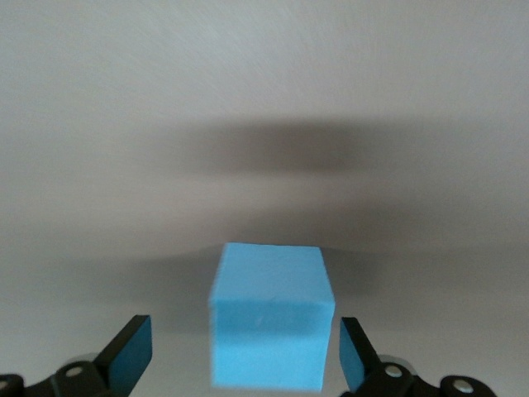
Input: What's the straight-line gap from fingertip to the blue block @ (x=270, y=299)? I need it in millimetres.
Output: 28mm
